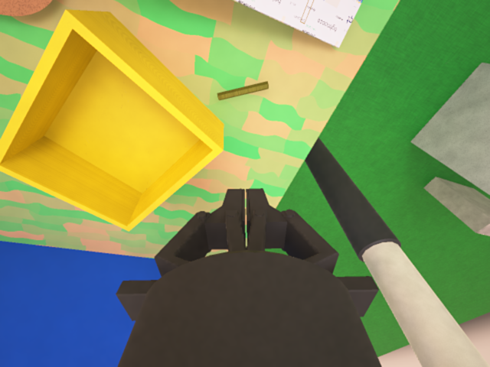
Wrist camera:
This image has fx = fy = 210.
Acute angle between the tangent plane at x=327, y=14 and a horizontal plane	13°
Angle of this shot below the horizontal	51°
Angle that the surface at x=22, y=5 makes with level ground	24°
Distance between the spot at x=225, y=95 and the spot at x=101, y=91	13.7 cm
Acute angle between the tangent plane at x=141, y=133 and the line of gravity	90°
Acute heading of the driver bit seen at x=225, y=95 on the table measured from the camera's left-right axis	12°
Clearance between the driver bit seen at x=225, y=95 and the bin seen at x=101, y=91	1.8 cm
